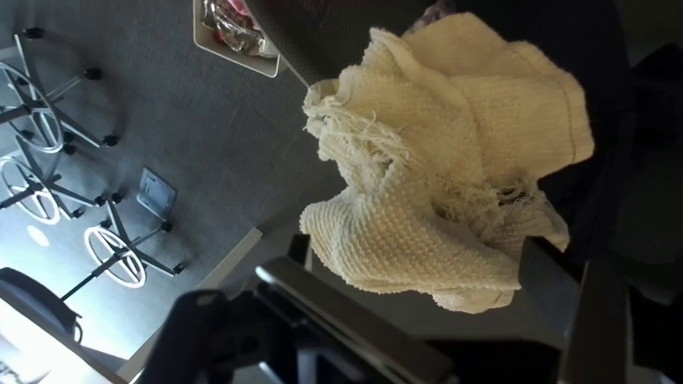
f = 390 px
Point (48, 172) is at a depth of 2.48m.
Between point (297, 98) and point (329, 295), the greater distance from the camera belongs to point (297, 98).
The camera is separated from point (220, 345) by 0.10m.
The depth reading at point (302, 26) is 0.31m.
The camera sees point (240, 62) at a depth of 1.50m.
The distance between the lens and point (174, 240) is 2.53m.
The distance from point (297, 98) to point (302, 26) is 1.35m.
